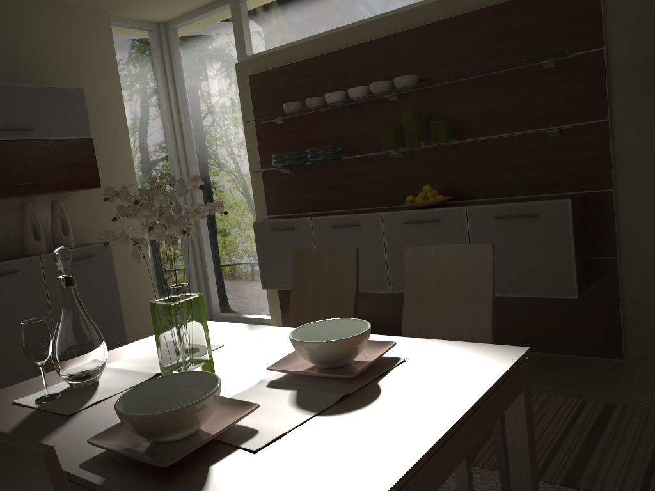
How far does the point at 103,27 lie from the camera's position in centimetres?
496

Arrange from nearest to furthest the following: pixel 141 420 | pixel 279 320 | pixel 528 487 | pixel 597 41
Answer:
pixel 141 420
pixel 528 487
pixel 597 41
pixel 279 320

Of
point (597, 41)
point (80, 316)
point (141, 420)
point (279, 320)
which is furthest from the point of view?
point (279, 320)

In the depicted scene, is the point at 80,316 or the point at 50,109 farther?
the point at 50,109

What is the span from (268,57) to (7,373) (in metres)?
3.10

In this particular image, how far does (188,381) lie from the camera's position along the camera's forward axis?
4.51 feet

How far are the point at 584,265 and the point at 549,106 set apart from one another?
99 cm

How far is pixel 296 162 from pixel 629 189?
230 cm

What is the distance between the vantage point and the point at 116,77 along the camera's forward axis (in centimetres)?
505

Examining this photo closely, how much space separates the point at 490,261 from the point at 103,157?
12.9 feet

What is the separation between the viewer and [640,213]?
3.30m

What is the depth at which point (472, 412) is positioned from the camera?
1254 mm

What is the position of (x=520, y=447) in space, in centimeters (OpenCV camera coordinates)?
(54, 56, 158)

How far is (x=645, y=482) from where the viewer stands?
2.20 meters

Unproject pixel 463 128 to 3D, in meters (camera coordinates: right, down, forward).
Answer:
(0.91, -0.79, 3.80)

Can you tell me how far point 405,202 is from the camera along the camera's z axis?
3.80m

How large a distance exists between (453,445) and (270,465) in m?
0.39

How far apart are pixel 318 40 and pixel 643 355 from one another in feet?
10.4

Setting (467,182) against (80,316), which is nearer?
(80,316)

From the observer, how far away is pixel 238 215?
17.8ft

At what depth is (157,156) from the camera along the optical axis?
5.51m

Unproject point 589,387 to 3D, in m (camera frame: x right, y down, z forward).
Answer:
(1.44, 0.78, 3.13)

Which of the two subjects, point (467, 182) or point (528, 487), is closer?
point (528, 487)
